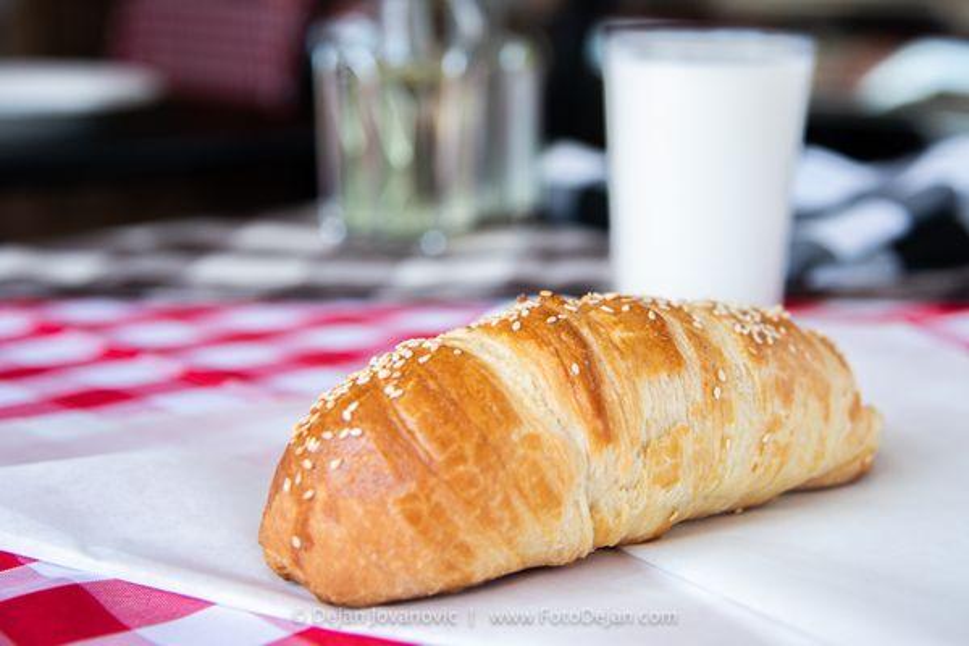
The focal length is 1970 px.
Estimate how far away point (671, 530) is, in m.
0.52
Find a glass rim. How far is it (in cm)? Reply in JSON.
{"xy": [714, 31], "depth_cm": 67.9}
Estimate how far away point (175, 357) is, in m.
0.67
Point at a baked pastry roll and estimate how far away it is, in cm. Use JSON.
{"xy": [556, 443], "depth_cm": 49.4}
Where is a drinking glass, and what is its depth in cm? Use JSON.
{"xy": [701, 159], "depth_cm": 67.0}
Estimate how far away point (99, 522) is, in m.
0.52
